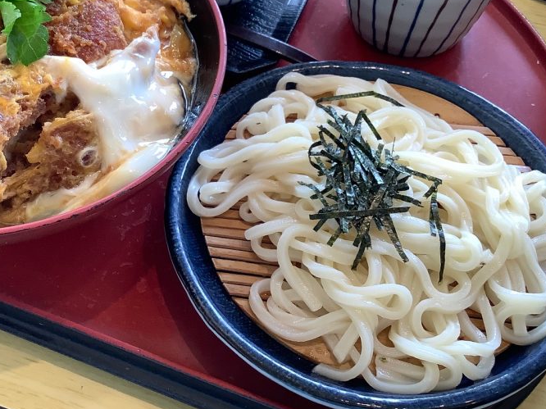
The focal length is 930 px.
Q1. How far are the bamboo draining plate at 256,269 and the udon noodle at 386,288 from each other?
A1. 54 mm

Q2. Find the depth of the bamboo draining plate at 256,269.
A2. 391 mm

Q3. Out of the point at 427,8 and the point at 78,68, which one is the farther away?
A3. the point at 427,8

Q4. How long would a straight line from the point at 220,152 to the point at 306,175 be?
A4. 40 mm

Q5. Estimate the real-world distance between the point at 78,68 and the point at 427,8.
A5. 170 mm

